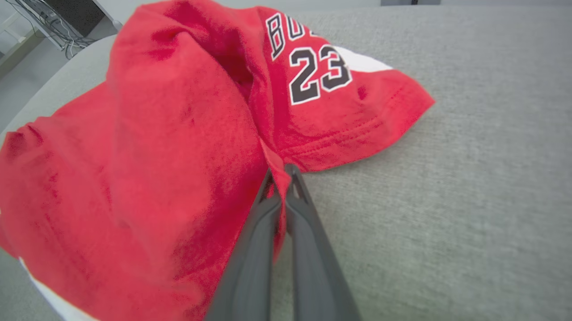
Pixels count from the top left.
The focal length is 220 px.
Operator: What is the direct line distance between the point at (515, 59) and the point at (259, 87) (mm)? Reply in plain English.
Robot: The direct distance between the point at (515, 59) and the point at (259, 87) works out to 175 millimeters.
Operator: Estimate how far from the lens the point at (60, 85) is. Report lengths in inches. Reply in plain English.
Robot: The point at (60, 85) is at a depth of 13.6 inches.
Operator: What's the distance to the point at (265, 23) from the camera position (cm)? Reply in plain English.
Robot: The point at (265, 23) has a depth from the camera of 12.9 centimeters.
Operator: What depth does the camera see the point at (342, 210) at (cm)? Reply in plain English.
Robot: Along the camera's viewing axis, the point at (342, 210) is 11.8 centimeters out.
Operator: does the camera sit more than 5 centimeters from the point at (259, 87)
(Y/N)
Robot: Y.
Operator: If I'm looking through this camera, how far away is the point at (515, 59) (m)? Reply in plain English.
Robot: The point at (515, 59) has a depth from the camera of 0.141 meters.
